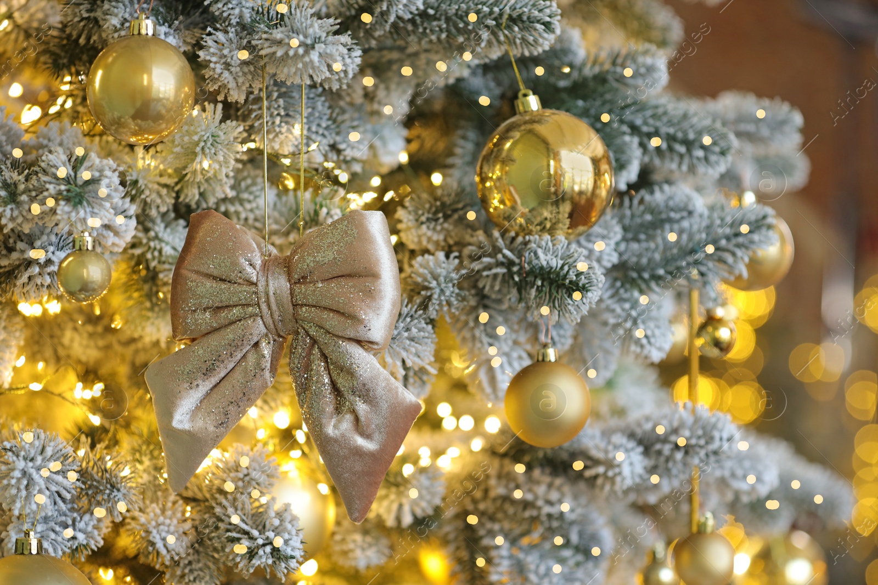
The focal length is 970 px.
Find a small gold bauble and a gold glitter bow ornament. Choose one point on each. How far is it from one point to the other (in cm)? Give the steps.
Small gold bauble: pixel (544, 172), depth ≈ 54.2 cm
Gold glitter bow ornament: pixel (257, 331), depth ≈ 49.3 cm
Offset in the image plane ≈ 17.4 cm
Depth offset = 54.2 − 49.3 = 4.9 cm
Distance = √(offset in the image plane² + depth offset²) = √(17.4² + 4.9²) = 18.1 cm
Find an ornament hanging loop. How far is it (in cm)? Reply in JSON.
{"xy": [510, 54], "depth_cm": 56.1}
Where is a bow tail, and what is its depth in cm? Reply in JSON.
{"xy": [349, 412], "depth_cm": 48.7}
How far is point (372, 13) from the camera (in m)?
0.54
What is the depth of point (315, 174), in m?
0.59
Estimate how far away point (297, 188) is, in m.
0.59
